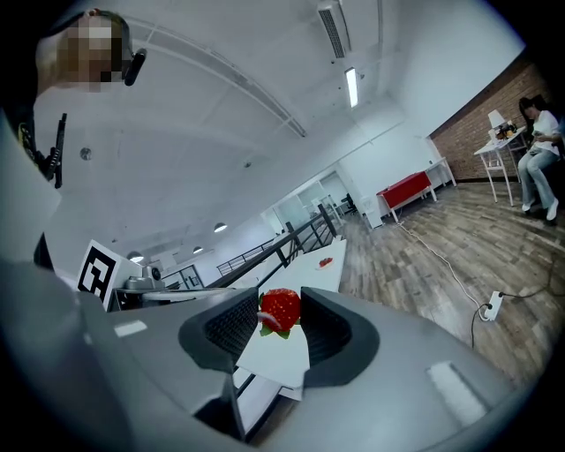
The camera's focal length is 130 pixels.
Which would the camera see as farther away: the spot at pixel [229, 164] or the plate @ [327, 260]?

the spot at pixel [229, 164]

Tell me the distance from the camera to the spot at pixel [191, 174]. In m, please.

3.09 meters

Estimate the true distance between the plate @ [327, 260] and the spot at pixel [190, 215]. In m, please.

5.44 meters

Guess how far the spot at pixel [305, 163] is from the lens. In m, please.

4.03 meters

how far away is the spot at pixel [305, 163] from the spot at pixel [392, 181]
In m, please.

2.64 meters

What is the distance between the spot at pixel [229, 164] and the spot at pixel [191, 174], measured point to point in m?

1.14 meters

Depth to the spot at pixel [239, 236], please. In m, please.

5.69 meters

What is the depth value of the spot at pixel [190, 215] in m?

4.61 meters

